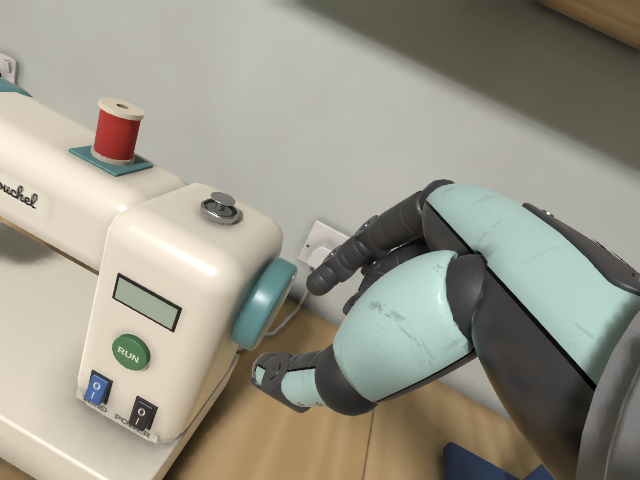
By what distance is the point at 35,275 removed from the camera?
44.4cm

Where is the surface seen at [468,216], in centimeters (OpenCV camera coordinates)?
(3.5, -0.6, 8.8)

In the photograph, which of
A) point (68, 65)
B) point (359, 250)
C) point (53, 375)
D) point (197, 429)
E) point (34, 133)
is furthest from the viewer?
point (68, 65)

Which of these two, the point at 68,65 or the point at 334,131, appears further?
the point at 68,65

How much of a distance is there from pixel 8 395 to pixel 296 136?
48.0 centimetres

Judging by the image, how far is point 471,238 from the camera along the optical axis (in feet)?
0.268

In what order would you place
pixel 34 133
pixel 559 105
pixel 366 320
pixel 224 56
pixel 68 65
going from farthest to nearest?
1. pixel 68 65
2. pixel 224 56
3. pixel 559 105
4. pixel 34 133
5. pixel 366 320

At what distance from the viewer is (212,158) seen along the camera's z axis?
66.4 cm

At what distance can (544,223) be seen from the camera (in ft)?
0.254

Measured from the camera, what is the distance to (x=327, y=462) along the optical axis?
469 millimetres

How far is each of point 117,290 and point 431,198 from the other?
25.7 centimetres

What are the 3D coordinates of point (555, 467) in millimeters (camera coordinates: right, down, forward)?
(35, 34, 55)

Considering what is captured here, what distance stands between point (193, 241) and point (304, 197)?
15.33 inches

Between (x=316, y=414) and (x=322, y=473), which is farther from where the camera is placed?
(x=316, y=414)

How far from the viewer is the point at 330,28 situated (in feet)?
1.792

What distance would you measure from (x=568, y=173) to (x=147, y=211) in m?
0.553

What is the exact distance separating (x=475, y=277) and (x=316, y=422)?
0.502m

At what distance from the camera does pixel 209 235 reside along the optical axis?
282 millimetres

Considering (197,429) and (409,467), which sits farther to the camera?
(409,467)

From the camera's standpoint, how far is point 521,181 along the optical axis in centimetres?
55.4

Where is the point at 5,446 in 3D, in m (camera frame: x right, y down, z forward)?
(-0.272, 0.179, 0.324)

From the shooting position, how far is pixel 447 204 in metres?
0.098

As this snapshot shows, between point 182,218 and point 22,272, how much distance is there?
294mm
